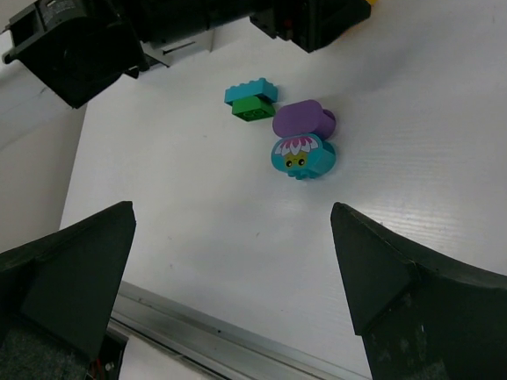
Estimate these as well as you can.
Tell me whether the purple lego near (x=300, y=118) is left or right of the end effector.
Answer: right
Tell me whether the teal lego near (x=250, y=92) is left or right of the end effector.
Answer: right
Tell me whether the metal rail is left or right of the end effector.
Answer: left
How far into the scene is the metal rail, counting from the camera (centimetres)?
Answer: 42.2
